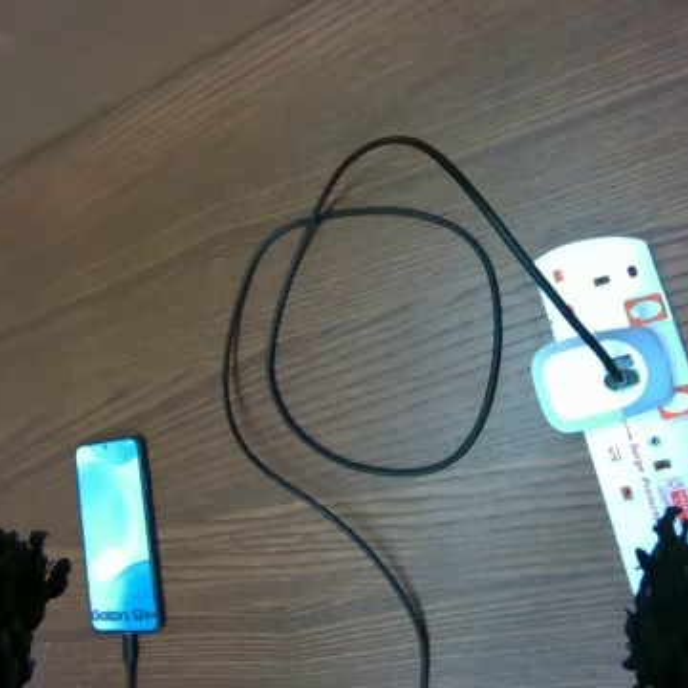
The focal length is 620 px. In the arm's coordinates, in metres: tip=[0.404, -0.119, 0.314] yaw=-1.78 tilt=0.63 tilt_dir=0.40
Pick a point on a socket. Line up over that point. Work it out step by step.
Socket: at (648, 413)
Where the gripper would land: (547, 431)
Gap right in the picture ≈ 0.058 m
Gap up in the picture ≈ 0.013 m
Picture right, in the arm's axes = (cos(yaw), sin(yaw)) = (cos(-1.78), sin(-1.78)) = (-0.208, -0.978)
Picture up, in the arm's axes = (-sin(yaw), cos(yaw)) = (0.978, -0.208)
Move = gap right * picture right + gap up * picture up = 0.058 * (-0.208, -0.978) + 0.013 * (0.978, -0.208) = (0.001, -0.059) m
New position = tip + move = (0.404, -0.119) + (0.001, -0.059) = (0.405, -0.178) m
Distance to move = sqrt(0.001^2 + (-0.059)^2) = 0.059 m
Lined up before the move (within 0.02 m)? 0.059 >= 0.02, so no
